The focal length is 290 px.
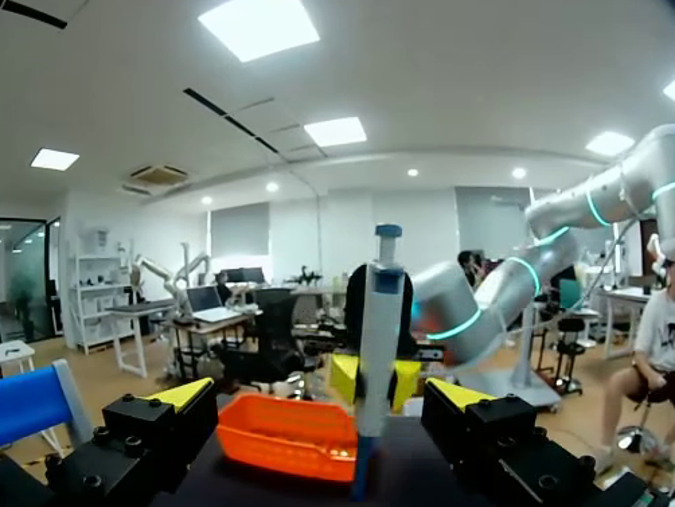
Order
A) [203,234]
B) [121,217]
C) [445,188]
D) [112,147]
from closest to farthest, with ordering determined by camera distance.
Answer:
[112,147] → [121,217] → [445,188] → [203,234]

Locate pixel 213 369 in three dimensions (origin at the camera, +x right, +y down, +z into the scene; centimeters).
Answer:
(-113.8, 105.3, 229.1)

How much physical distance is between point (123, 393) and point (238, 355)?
5.191ft

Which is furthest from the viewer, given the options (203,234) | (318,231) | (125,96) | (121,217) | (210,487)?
(203,234)

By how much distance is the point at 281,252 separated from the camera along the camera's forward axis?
226.76 inches

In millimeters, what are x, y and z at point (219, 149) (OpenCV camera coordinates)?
(-1437, -1324, 3191)

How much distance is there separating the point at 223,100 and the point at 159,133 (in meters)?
0.929

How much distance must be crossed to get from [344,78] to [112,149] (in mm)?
2673

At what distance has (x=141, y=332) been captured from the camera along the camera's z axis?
398.2cm

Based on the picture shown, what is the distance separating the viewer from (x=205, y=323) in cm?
191.9

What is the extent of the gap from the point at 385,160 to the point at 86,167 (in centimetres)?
408.7

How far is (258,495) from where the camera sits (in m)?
0.326

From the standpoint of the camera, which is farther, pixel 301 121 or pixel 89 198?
pixel 89 198

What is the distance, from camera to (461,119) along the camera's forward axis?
8.647ft

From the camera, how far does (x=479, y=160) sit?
357.9cm

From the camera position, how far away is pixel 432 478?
364 mm

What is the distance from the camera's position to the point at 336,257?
5.372 m

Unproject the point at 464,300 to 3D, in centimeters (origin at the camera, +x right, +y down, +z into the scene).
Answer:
(19.5, 6.8, 40.3)

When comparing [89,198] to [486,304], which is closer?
[486,304]

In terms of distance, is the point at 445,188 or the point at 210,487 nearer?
the point at 210,487

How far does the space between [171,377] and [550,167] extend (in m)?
5.811

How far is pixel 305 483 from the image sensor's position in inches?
14.52

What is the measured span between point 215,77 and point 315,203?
153.29 inches
